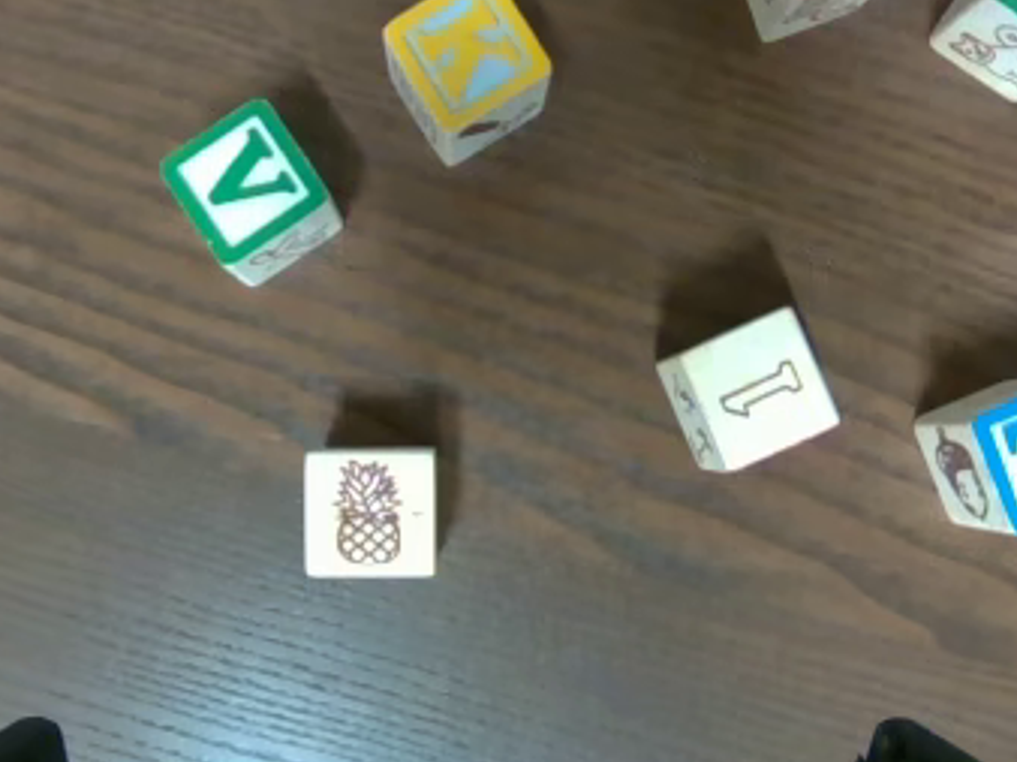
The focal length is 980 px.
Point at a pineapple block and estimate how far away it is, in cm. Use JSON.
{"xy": [365, 483], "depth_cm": 22.8}
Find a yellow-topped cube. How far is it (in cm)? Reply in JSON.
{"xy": [470, 70], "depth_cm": 22.8}
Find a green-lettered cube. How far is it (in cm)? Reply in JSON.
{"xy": [245, 182], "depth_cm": 22.8}
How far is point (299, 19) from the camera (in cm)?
26.0
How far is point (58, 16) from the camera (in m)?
0.260
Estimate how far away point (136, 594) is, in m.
0.259
